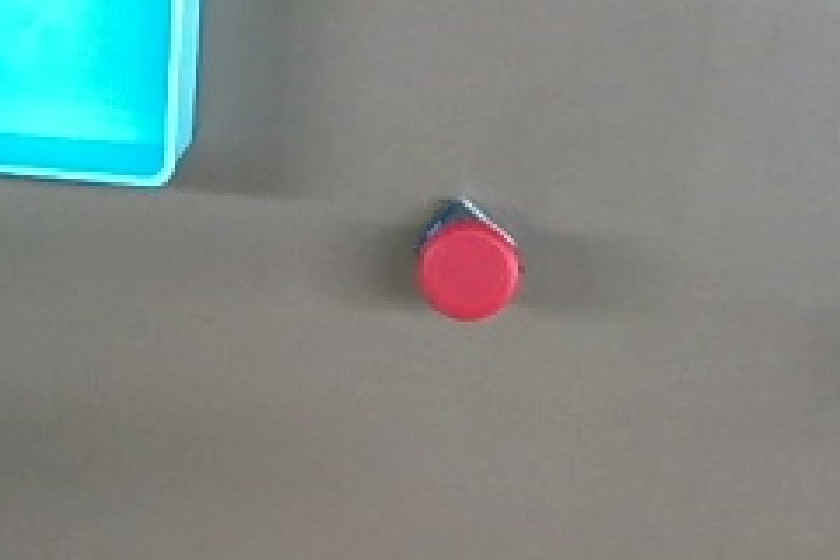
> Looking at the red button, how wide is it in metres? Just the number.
0.039
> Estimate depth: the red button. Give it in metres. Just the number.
0.516
